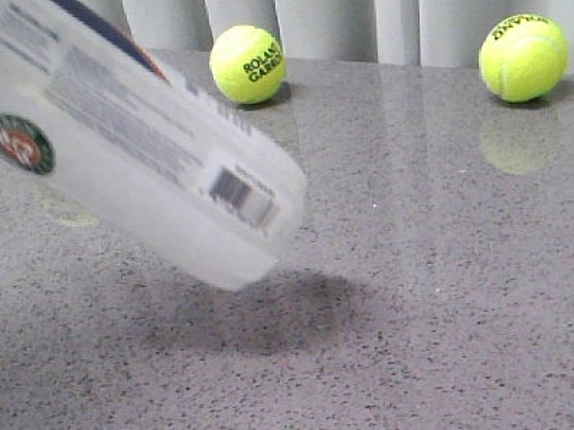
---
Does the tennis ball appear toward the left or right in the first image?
right
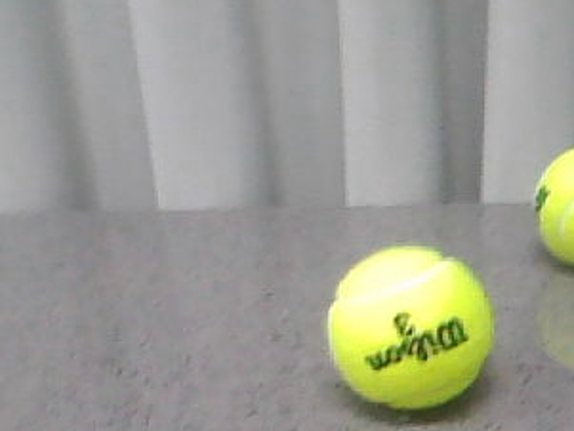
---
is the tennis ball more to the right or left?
right
